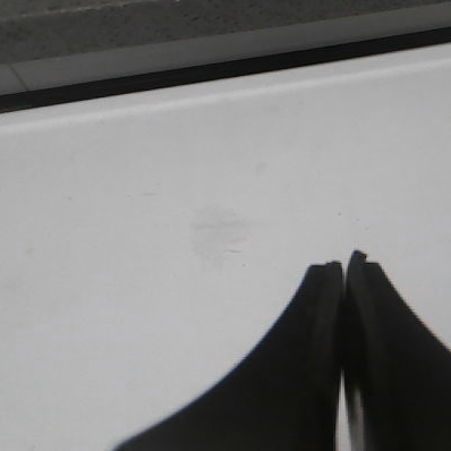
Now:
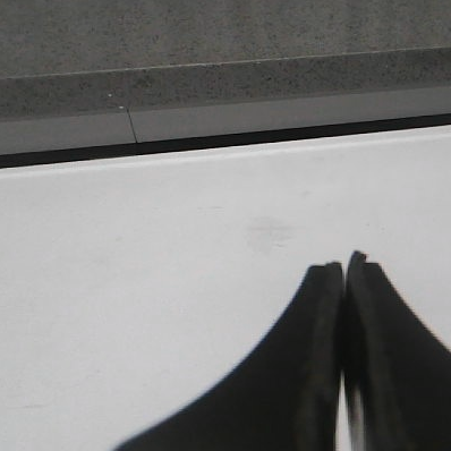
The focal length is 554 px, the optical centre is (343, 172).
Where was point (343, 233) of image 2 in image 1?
[312, 230]
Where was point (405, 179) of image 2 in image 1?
[381, 140]
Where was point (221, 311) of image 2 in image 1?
[168, 356]
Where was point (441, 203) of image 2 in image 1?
[425, 177]
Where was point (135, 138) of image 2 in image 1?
[25, 87]
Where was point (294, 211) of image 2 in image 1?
[246, 197]
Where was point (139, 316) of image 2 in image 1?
[69, 371]
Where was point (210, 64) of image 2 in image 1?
[107, 6]
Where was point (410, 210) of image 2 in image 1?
[388, 189]
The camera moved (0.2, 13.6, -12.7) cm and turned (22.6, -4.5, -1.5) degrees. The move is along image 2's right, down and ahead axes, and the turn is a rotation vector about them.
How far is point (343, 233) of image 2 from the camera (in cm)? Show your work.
Same point in image 1: (312, 230)
Lens distortion: small
Without the rotation = (312, 230) rotated by (-22.6, 4.5, 1.5) degrees = (350, 473)
Disparity in y = 473 - 233 = 240 px
Pixels from centre = 473 - 172 = 301 px
Depth = (focal length * move down - pixels from centre * move ahead) / disparity = (554 * 13.6 - 301 * (-12.7)) / 240 = (7534.4 - (-3822.7)) / 240 = 11357.1 / 240 = 47.3 cm
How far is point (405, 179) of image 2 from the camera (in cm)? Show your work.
Same point in image 1: (381, 140)
Lens distortion: small
Without the rotation = (381, 140) rotated by (-22.6, 4.5, 1.5) degrees = (427, 369)
Disparity in y = 369 - 179 = 190 px
Pixels from centre = 369 - 172 = 197 px
Depth = (focal length * move down - pixels from centre * move ahead) / disparity = (554 * 13.6 - 197 * (-12.7)) / 190 = (7534.4 - (-2501.9)) / 190 = 10036.3 / 190 = 52.8 cm
